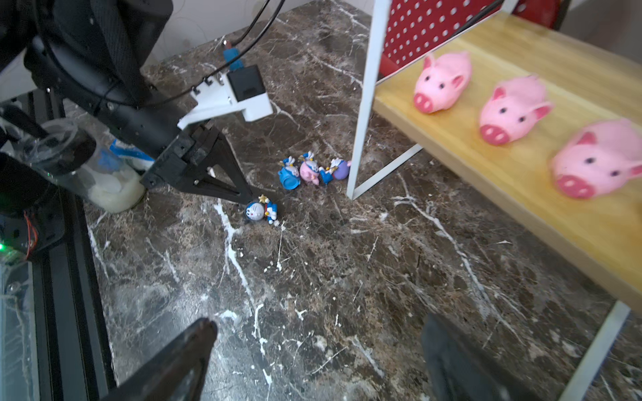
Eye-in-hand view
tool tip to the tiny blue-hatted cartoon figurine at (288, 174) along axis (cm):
23.1
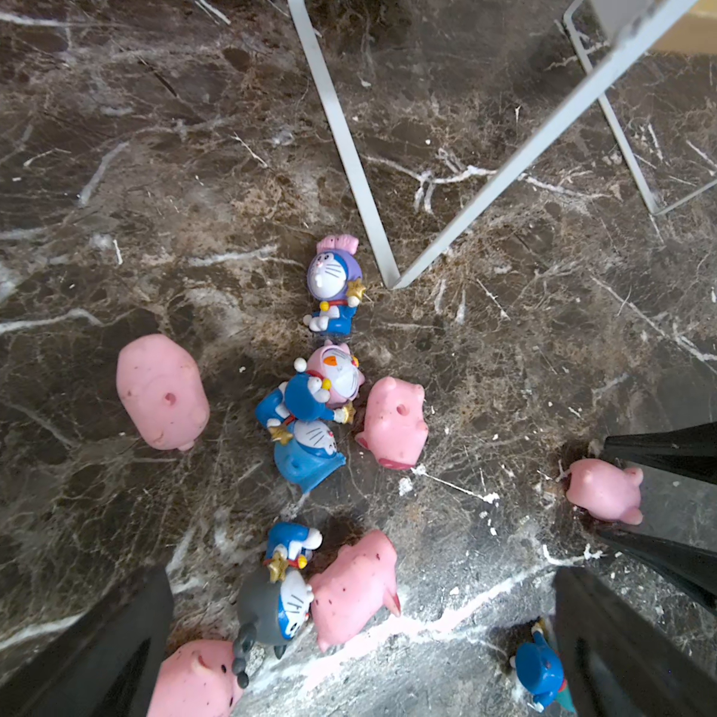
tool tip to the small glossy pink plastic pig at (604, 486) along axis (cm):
11.9
